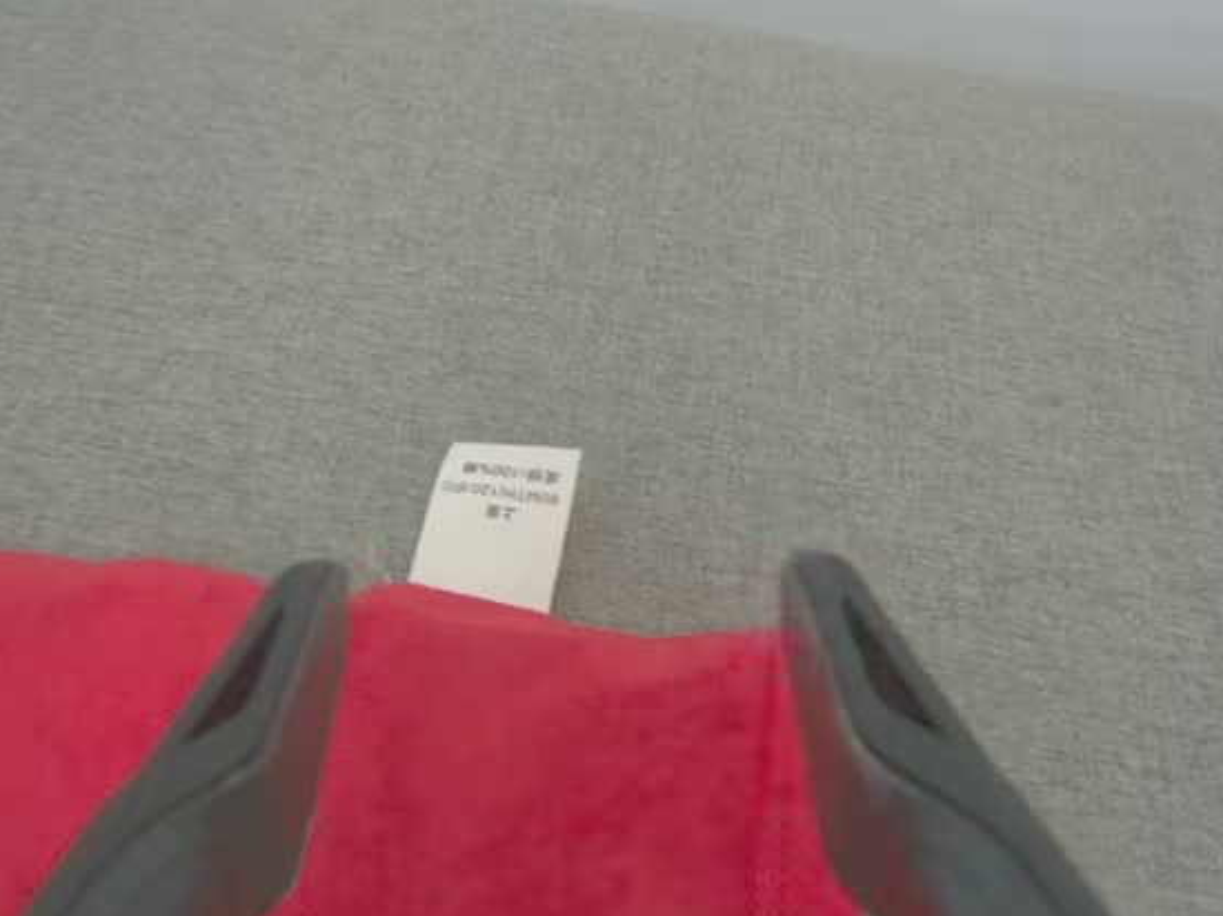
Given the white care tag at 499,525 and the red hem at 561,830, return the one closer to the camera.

the red hem

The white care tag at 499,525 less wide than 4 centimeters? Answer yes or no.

yes

